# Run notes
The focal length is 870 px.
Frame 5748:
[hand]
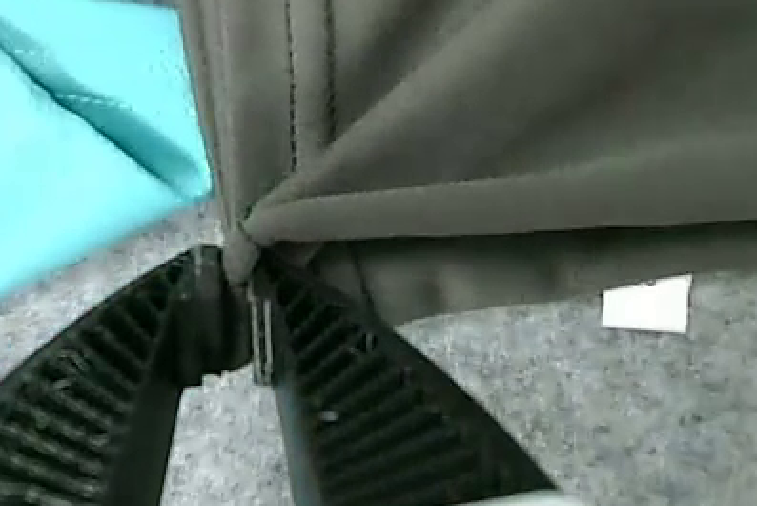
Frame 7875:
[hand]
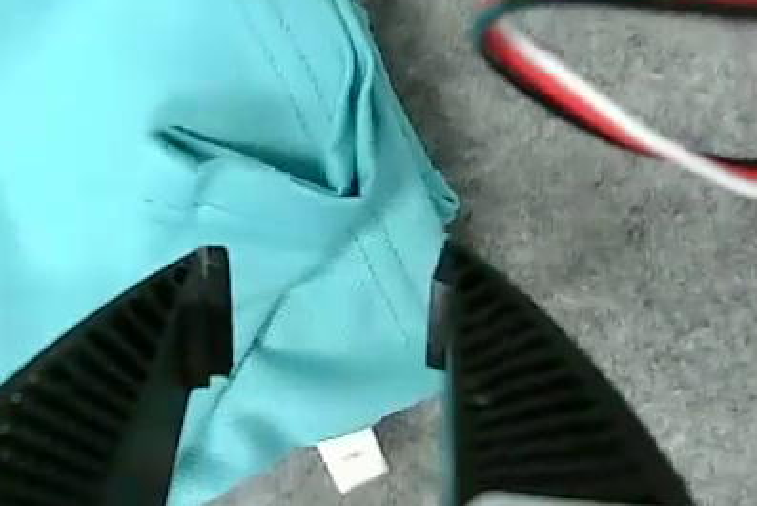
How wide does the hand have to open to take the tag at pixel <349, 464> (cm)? 1.5 centimeters
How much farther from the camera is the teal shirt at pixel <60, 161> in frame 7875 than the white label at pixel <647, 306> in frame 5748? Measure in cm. 6.5 centimeters
